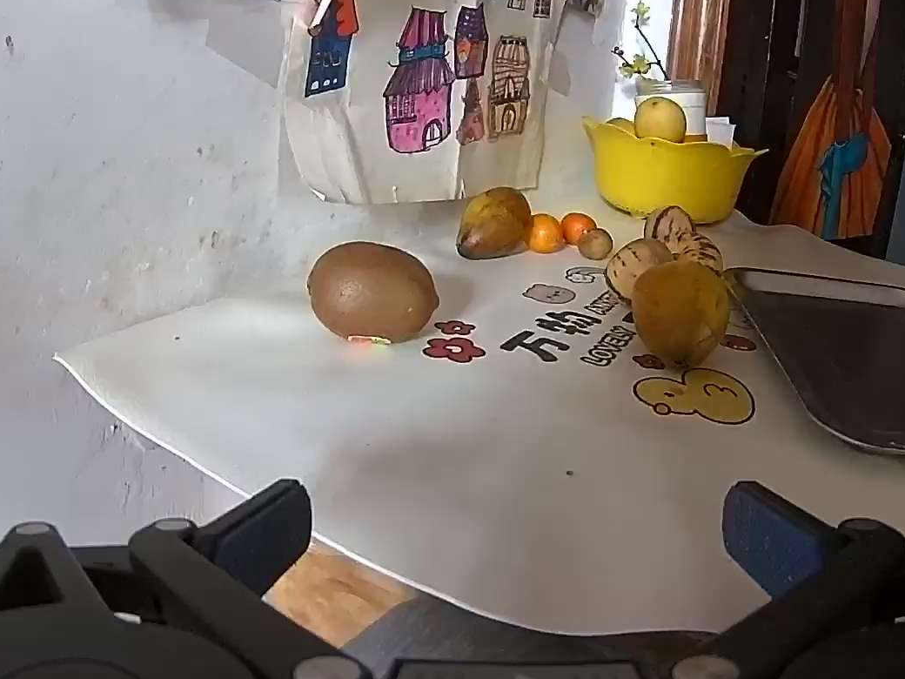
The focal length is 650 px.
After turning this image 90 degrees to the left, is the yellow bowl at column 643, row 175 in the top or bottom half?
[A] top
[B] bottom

[A] top

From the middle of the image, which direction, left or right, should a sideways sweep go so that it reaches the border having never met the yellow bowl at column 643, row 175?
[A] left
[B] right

[A] left

